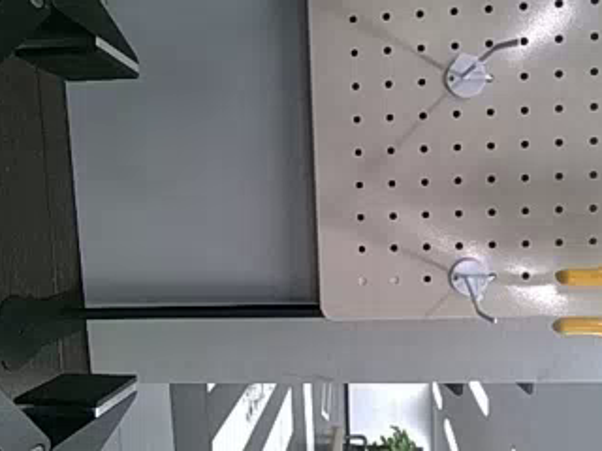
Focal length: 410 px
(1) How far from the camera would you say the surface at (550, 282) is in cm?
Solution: Its depth is about 34.1 cm.
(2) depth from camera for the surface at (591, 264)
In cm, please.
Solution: Somewhere near 33.4 cm.
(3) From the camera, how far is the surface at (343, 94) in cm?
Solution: Somewhere near 35.8 cm.
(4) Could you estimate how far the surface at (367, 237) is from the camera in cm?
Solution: Close to 36.4 cm.
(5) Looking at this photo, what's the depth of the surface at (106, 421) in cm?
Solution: About 12.5 cm.
